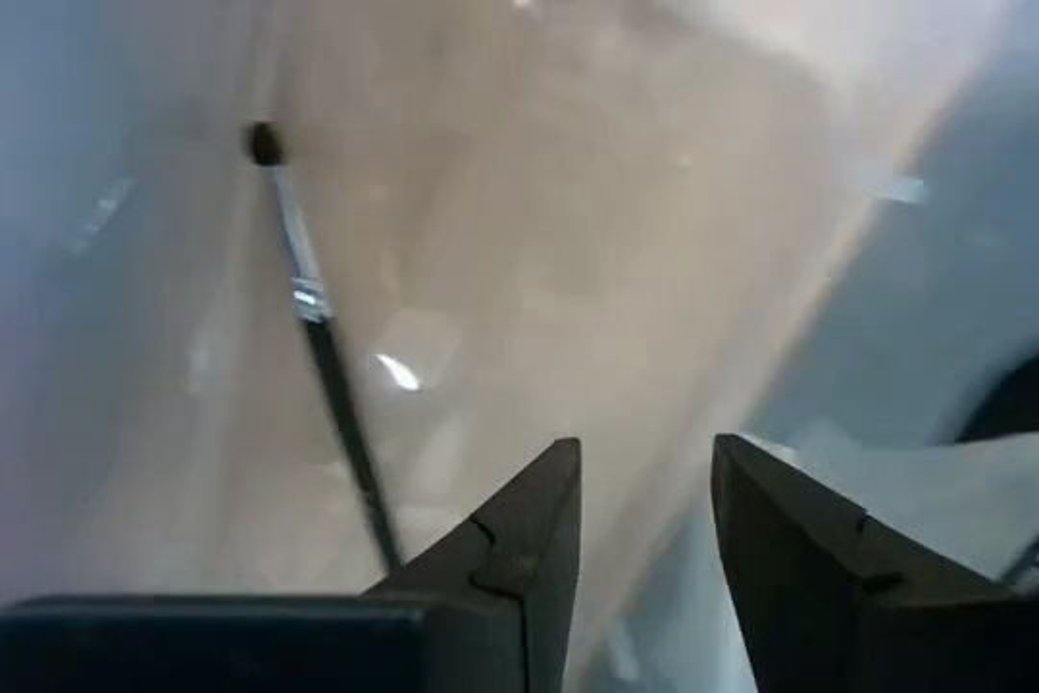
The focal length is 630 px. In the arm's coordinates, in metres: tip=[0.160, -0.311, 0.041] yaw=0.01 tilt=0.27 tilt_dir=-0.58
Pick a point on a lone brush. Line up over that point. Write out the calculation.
Lone brush: pixel (316, 328)
Where the gripper would land: (588, 339)
Error right in the picture ≈ -0.060 m
Error up in the picture ≈ 0.010 m
Picture right, in the arm's axes = (cos(yaw), sin(yaw)) = (cos(0.01), sin(0.01)) = (1.000, 0.010)
Picture up, in the arm's axes = (-sin(yaw), cos(yaw)) = (-0.010, 1.000)
Move = error right × picture right + error up × picture up = -0.060 × (1.000, 0.010) + 0.010 × (-0.010, 1.000) = (-0.060, 0.009) m
Target = tip + move = (0.160, -0.311) + (-0.060, 0.009) = (0.100, -0.302) m
Distance to move = √((-0.060)² + 0.009²) = 0.061 m
Already lined up (within 0.02 m)? 0.061 ≥ 0.02, so no
